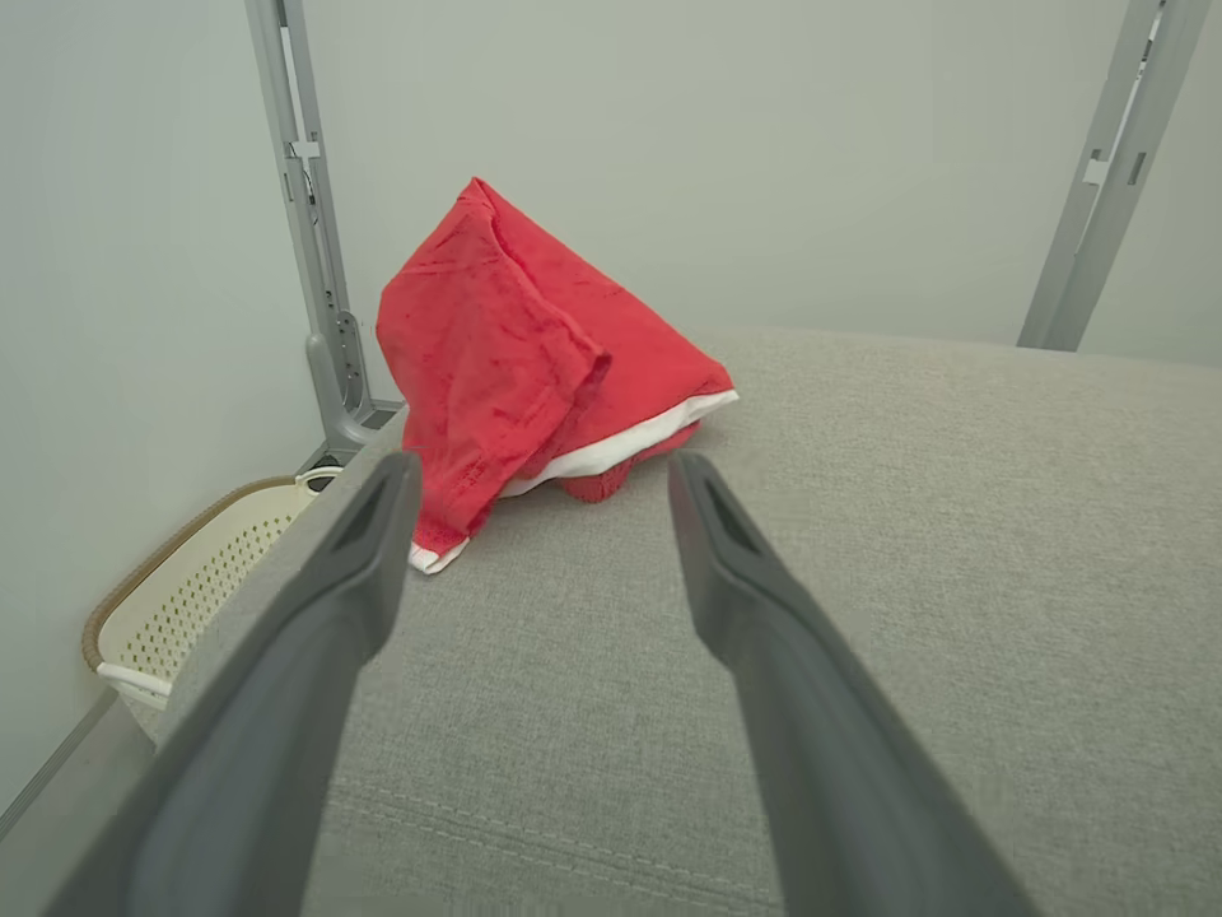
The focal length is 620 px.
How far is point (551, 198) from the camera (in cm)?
85.3
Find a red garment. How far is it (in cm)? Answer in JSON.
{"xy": [555, 383], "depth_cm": 29.6}
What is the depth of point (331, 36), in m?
0.82
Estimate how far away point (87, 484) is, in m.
0.57
